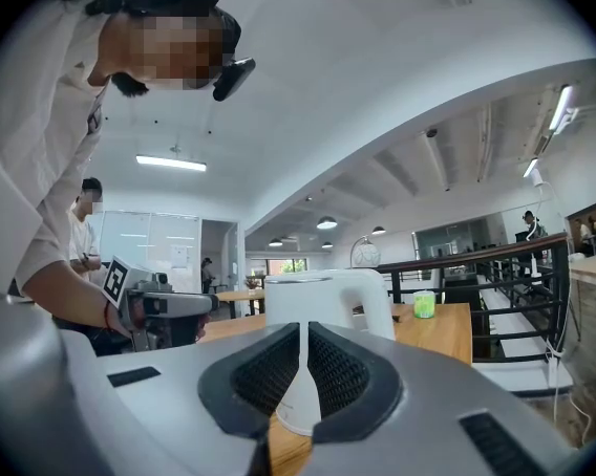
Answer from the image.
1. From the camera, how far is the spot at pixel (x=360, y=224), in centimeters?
About 708.8 cm
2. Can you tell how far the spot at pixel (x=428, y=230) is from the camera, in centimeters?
About 536.8 cm
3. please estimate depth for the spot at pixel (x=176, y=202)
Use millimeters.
About 3205 mm
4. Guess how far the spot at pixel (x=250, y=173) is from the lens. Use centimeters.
About 416.9 cm
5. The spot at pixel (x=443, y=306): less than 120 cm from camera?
Yes
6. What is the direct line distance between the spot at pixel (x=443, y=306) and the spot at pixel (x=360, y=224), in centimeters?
About 694.5 cm
